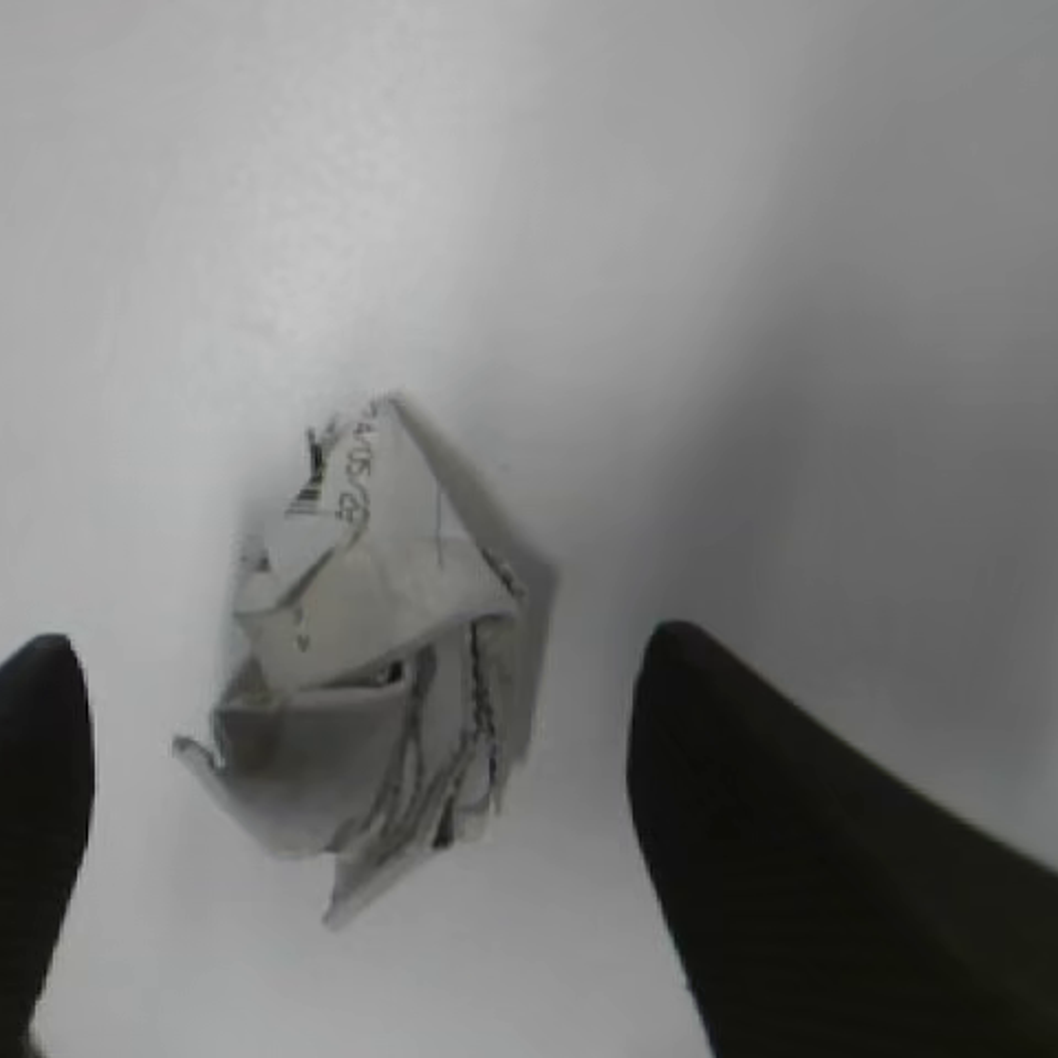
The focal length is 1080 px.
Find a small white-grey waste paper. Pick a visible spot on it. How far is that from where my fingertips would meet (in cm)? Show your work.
Where the fingertips would meet: pixel (364, 715), depth ≈ 12.1 cm
Small white-grey waste paper: pixel (358, 721), depth ≈ 12.8 cm
Forward = object depth − fingertip depth = 12.8 − 12.1 = 0.7 cm
Right of the fingertips ≈ -0.1 cm
Down from the fingertips ≈ 0.2 cm
Total distance = √(forward² + right² + down²) = √(0.7² + (-0.1)² + 0.2²) = 0.7 cm
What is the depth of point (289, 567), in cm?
13.5
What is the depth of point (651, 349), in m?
0.136
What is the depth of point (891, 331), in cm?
13.1
